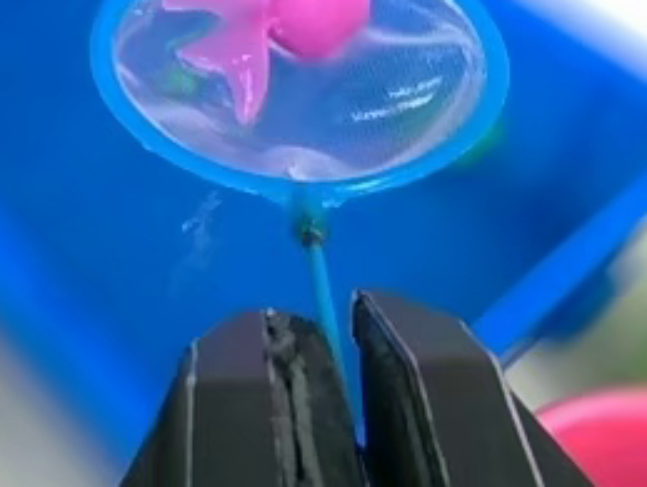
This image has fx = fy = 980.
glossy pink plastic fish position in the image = (268,21)
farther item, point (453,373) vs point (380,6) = point (380,6)
